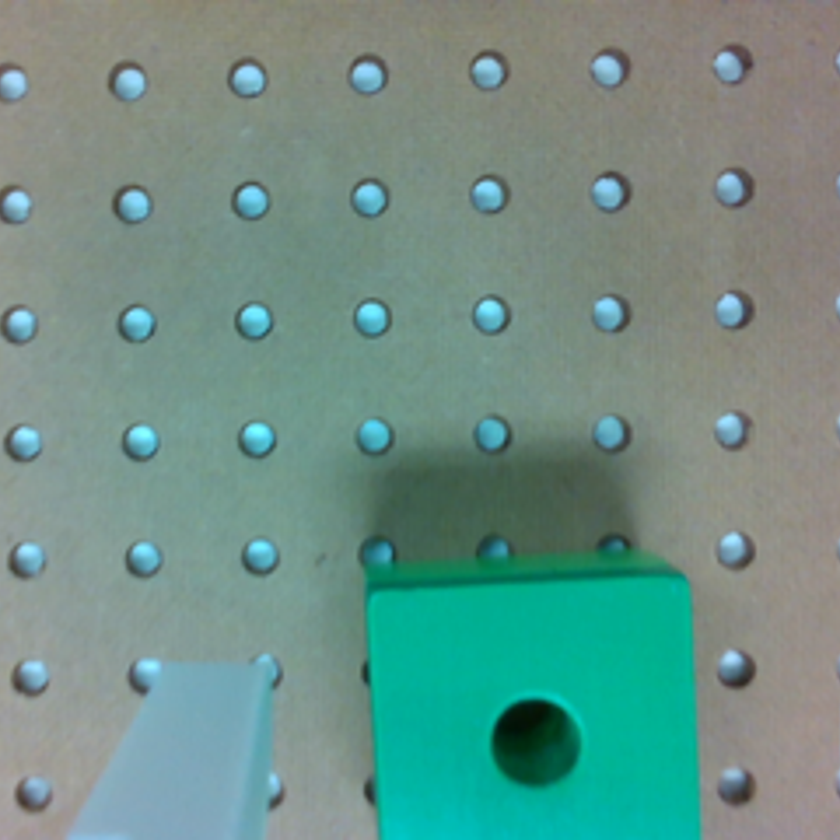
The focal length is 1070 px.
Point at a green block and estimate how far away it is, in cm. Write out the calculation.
Pixel: (533, 677)
Endpoints: (371, 707), (693, 693)
Size in pixels = √((693 − 371)² + (707 − 693)²) = 322 px
Actual size ≈ 5.8 cm
Distance = focal length × actual size ÷ size in pixels = 1070 × 5.8 ÷ 322 = 19.3 cm
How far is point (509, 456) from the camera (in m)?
0.225
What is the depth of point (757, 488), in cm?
22.4
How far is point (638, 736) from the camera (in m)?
0.195
